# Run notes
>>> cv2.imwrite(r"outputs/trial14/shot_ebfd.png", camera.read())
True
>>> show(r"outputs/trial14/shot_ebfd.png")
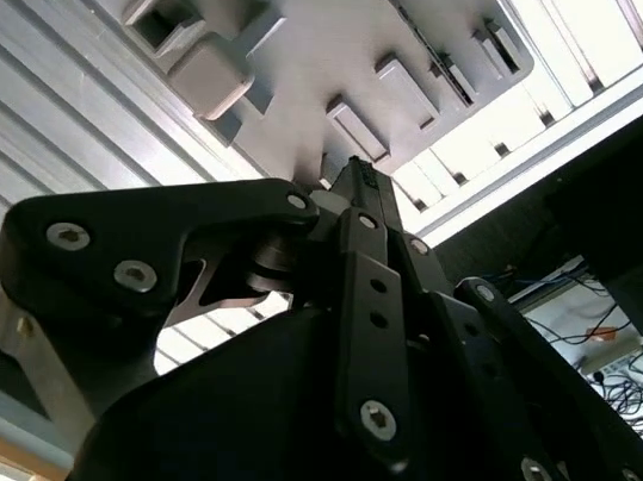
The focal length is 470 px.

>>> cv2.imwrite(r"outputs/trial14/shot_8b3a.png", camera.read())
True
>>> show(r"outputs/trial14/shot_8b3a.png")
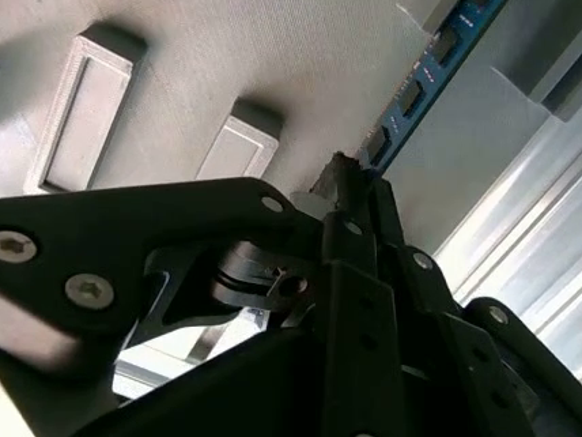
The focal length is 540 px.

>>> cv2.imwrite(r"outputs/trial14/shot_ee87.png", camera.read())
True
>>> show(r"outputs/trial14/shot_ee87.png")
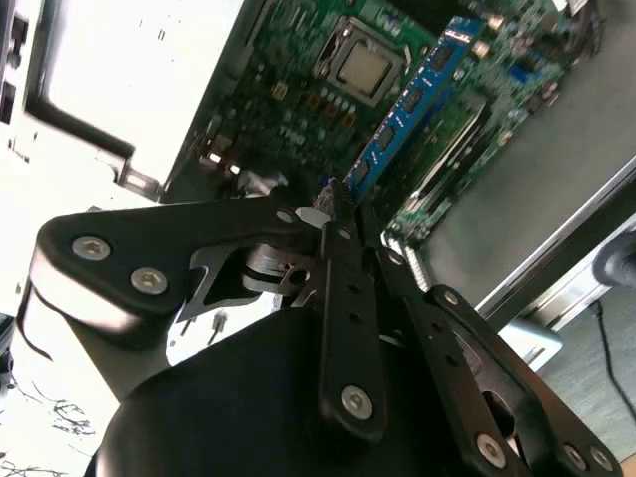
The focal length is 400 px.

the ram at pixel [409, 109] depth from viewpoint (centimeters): 15.4
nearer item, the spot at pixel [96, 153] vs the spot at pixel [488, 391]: spot at pixel [488, 391]
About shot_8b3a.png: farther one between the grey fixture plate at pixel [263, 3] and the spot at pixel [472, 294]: spot at pixel [472, 294]
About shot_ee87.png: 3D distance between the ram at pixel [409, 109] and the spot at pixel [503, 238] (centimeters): 22.0
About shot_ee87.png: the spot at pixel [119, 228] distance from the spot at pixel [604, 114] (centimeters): 34.2
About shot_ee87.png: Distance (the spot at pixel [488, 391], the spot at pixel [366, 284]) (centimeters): 4.2
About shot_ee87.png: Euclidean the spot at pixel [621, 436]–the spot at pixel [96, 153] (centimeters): 296.2
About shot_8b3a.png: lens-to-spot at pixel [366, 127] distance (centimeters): 17.6
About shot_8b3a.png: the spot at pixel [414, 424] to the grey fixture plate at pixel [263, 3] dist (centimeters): 12.2
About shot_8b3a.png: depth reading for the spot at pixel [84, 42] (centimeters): 15.3
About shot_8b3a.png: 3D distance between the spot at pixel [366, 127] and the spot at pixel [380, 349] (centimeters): 10.4
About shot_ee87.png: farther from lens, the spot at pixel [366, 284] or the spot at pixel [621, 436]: spot at pixel [621, 436]
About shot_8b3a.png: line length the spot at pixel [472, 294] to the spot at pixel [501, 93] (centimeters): 8.6
